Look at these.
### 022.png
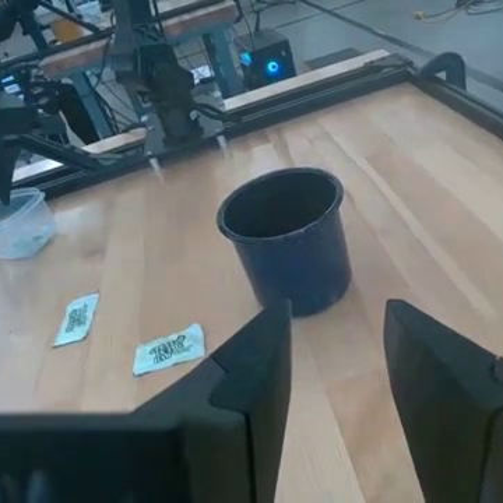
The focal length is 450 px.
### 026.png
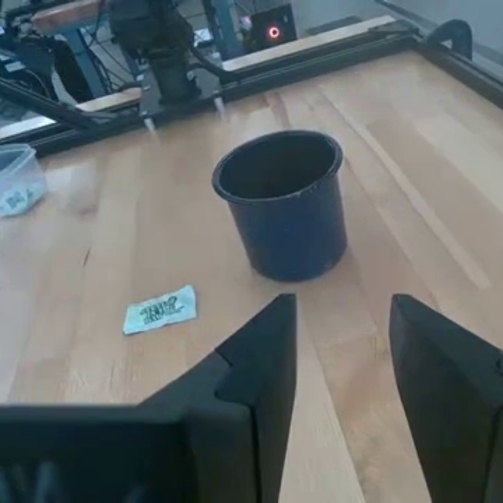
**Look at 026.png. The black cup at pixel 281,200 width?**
Around 8.5 cm

